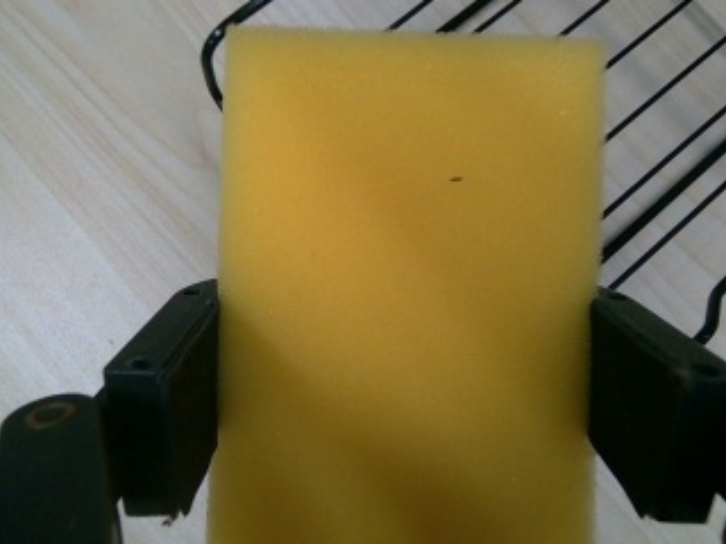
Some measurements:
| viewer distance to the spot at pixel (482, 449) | 3 in |
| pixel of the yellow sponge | (411, 259) |
